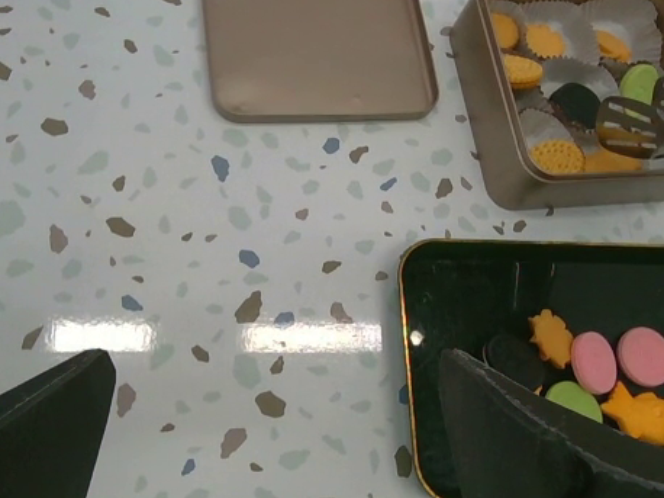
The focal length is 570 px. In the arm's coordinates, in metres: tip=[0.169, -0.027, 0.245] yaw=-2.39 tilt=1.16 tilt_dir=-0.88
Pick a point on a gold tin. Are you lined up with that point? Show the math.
Gold tin: at (615, 186)
Where the gripper would land if it went straight down: (234, 415)
Offset right in the picture ≈ 0.284 m
Offset up in the picture ≈ 0.172 m
Picture right, in the arm's axes = (cos(yaw), sin(yaw)) = (cos(-2.39), sin(-2.39)) = (-0.731, -0.683)
Picture up, in the arm's axes = (-sin(yaw), cos(yaw)) = (0.683, -0.731)
Move = offset right × picture right + offset up × picture up = 0.284 × (-0.731, -0.683) + 0.172 × (0.683, -0.731) = (-0.090, -0.320) m
Goal = tip + move = (0.169, -0.027) + (-0.090, -0.320) = (0.079, -0.347) m
Distance to move = √((-0.090)² + (-0.320)²) = 0.332 m
Lined up (within 0.02 m)? 0.332 ≥ 0.02, so no
